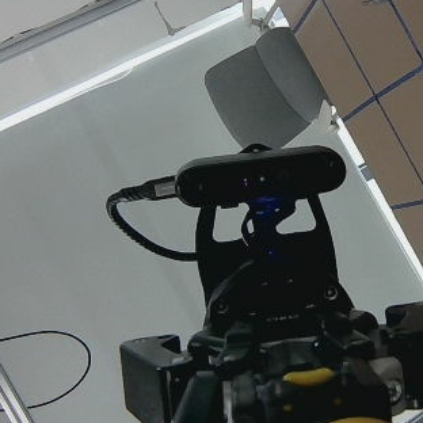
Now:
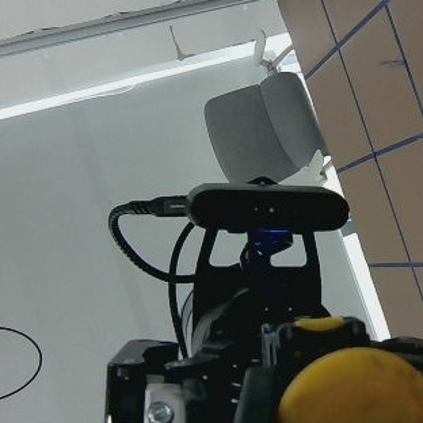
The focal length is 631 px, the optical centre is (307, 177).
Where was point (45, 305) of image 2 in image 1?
[88, 300]
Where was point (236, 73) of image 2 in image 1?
[230, 38]
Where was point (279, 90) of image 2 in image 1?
[276, 46]
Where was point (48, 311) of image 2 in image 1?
[92, 304]
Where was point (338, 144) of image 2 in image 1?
[339, 92]
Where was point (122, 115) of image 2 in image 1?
[125, 102]
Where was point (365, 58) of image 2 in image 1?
[348, 1]
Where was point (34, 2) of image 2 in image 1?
[15, 4]
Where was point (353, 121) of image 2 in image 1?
[348, 67]
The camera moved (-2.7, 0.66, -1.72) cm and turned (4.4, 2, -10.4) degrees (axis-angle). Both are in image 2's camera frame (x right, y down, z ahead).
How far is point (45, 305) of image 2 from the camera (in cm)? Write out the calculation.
Match in image 1: (88, 300)
Lens distortion: small
With the camera's turn undone = (88, 300) rotated by (-4.4, -2, 10.4) degrees = (36, 308)
Disparity in x = 36 − 45 = -9 px, too small to triangulate
Depth ≈ 243.6 cm
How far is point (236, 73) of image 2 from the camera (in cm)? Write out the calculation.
Match in image 1: (230, 38)
Lens distortion: small
With the camera's turn undone = (230, 38) rotated by (-4.4, -2, 10.4) degrees = (231, 74)
Disparity in x = 231 − 236 = -5 px, too small to triangulate
Depth ≈ 273.9 cm
